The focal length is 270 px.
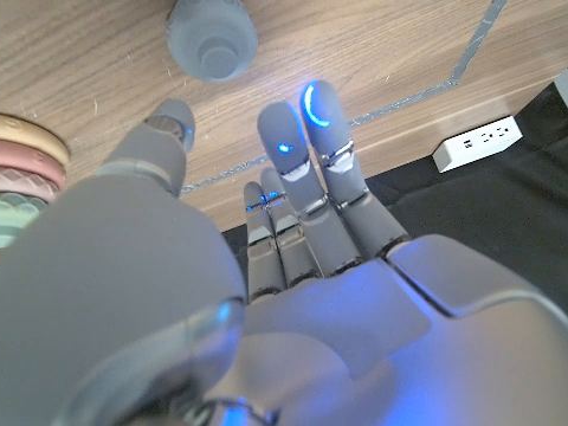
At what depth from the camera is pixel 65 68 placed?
19.0cm

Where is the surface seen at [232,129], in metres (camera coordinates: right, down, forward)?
(-0.057, -0.085, 0.302)

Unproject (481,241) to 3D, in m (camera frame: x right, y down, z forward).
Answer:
(0.406, 0.055, 0.520)

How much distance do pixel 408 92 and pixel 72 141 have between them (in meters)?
0.370

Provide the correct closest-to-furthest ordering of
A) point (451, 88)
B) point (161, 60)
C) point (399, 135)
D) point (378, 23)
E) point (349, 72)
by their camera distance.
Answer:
point (161, 60)
point (378, 23)
point (349, 72)
point (451, 88)
point (399, 135)

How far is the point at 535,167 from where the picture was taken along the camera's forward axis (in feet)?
1.683

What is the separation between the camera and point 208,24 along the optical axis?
0.172m

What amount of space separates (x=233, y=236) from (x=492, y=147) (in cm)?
58.5

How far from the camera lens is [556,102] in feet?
1.630

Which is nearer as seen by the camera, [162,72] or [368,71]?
[162,72]

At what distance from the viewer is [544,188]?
0.501 meters

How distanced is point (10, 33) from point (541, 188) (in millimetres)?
756

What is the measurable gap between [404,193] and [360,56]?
0.396 meters

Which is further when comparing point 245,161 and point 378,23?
point 245,161

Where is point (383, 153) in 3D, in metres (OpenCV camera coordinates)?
(0.191, -0.104, 0.495)

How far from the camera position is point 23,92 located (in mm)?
198

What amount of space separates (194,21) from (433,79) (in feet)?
0.950

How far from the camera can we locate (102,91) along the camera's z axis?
0.214m

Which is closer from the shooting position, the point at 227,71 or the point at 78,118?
the point at 227,71

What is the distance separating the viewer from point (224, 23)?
0.568 feet

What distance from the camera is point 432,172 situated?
580mm

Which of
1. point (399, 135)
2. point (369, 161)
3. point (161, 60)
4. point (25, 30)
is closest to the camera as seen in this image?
point (25, 30)

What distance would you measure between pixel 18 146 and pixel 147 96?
9.5 cm
